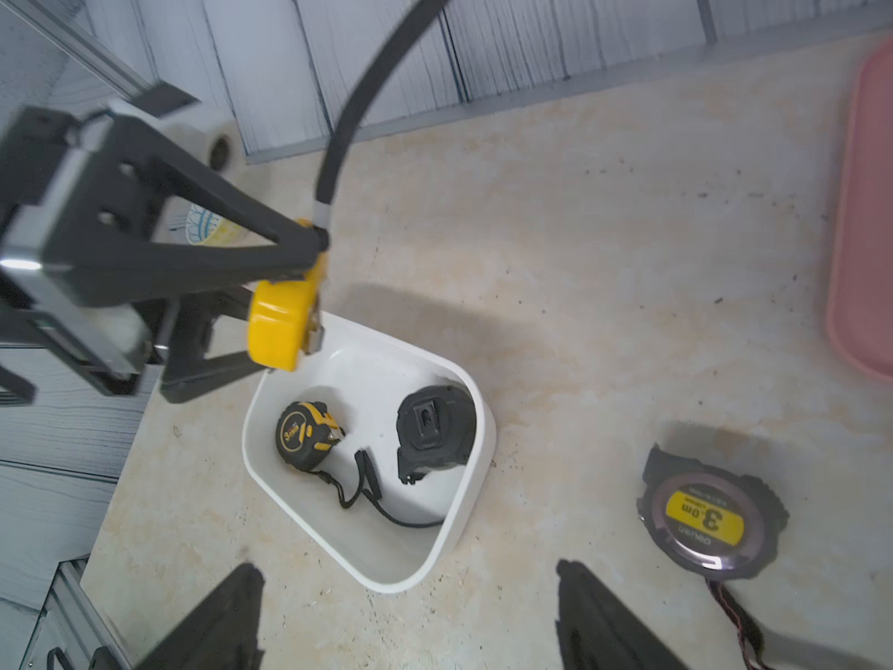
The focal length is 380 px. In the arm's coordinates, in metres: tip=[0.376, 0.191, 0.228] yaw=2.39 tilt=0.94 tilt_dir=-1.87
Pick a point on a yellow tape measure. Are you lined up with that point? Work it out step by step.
Yellow tape measure: at (278, 325)
Going straight down, the gripper lands at: (568, 530)
Offset right in the picture ≈ -0.053 m
Offset up in the picture ≈ 0.071 m
Picture right, in the arm's axes = (cos(yaw), sin(yaw)) = (cos(2.39), sin(2.39)) = (-0.731, 0.683)
Picture up, in the arm's axes = (-sin(yaw), cos(yaw)) = (-0.683, -0.731)
Move = offset right × picture right + offset up × picture up = -0.053 × (-0.731, 0.683) + 0.071 × (-0.683, -0.731) = (-0.010, -0.088) m
Goal = tip + move = (0.376, 0.191) + (-0.010, -0.088) = (0.366, 0.103) m
Length of the move = √((-0.010)² + (-0.088)²) = 0.089 m
Lined up (within 0.02 m)? 0.089 ≥ 0.02, so no
